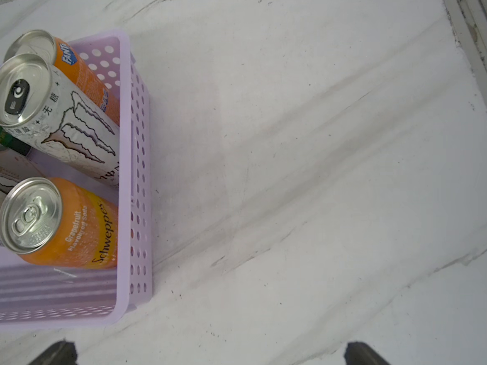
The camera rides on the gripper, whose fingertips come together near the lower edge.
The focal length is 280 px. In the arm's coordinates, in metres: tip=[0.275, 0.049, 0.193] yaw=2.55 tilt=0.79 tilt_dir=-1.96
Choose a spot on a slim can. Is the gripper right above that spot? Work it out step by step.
Slim can: pixel (59, 225)
Going straight down, the gripper lands at: (250, 317)
Offset right in the picture ≈ -0.125 m
Offset up in the picture ≈ 0.063 m
Picture right, in the arm's axes = (cos(yaw), sin(yaw)) = (cos(2.55), sin(2.55)) = (-0.830, 0.558)
Picture up, in the arm's axes = (-sin(yaw), cos(yaw)) = (-0.558, -0.830)
Move = offset right × picture right + offset up × picture up = -0.125 × (-0.830, 0.558) + 0.063 × (-0.558, -0.830) = (0.069, -0.122) m
New position = tip + move = (0.275, 0.049) + (0.069, -0.122) = (0.344, -0.073) m
Distance to move = √(0.069² + (-0.122)²) = 0.140 m
Lined up (within 0.02 m)? 0.140 ≥ 0.02, so no
